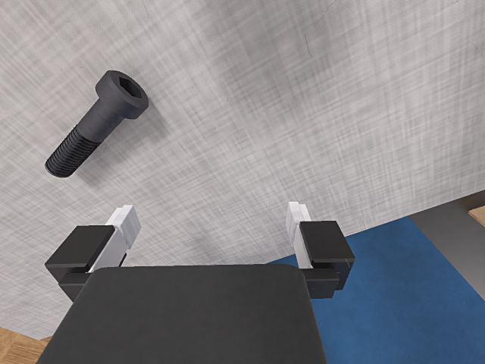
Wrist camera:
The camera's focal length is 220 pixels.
Estimate, in the real 3D scene, the distance from the bolt located at (98, 121) to the point at (250, 6). Report lengths in cm. -> 12.5 cm.
Could you estimate how far the bolt located at (98, 121) is from the camera? Report lengths in cm. -> 15.3 cm.
Let me know the depth of the point at (250, 6). Report lengths in cm. -> 13.9 cm.
